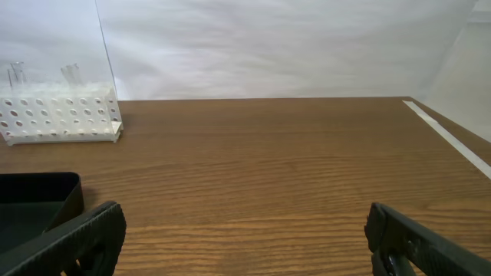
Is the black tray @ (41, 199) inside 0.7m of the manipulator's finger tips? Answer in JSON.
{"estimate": true}
